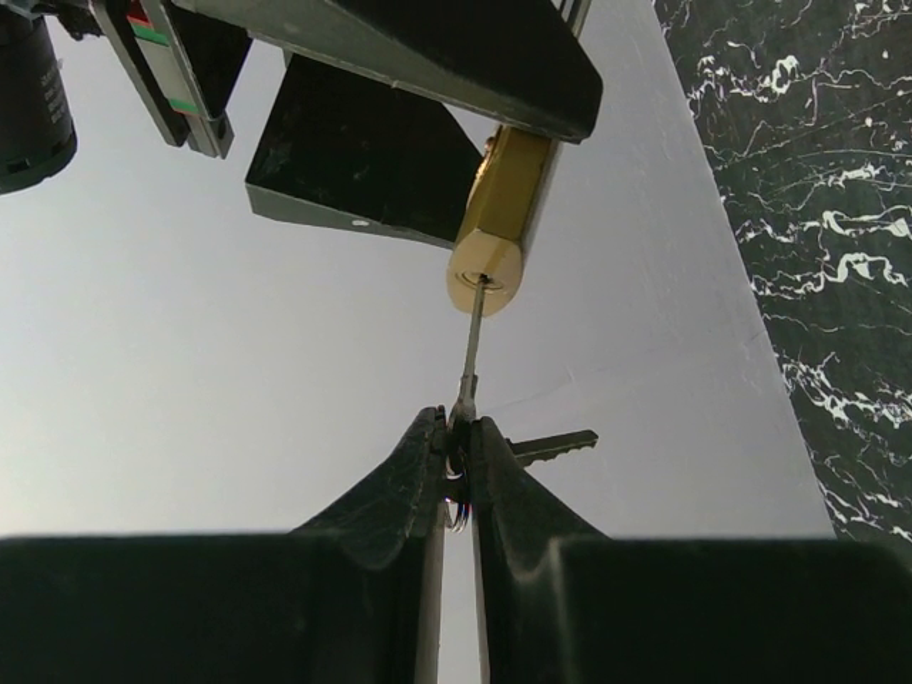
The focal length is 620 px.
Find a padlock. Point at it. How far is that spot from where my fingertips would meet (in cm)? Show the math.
Where the fingertips would meet: at (457, 421), depth ≈ 14.9 cm
Padlock: at (498, 214), depth ≈ 11.6 cm
Ahead = object depth - fingertip depth = 11.6 - 14.9 = -3.3 cm
Right of the fingertips ≈ 0.8 cm
Down from the fingertips ≈ -4.3 cm
Straight-line distance = √(ahead² + right² + down²) = √((-3.3)² + 0.8² + (-4.3)²) = 5.5 cm
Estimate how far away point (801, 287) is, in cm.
60.0
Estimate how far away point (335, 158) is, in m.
0.171
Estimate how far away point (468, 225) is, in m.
0.122
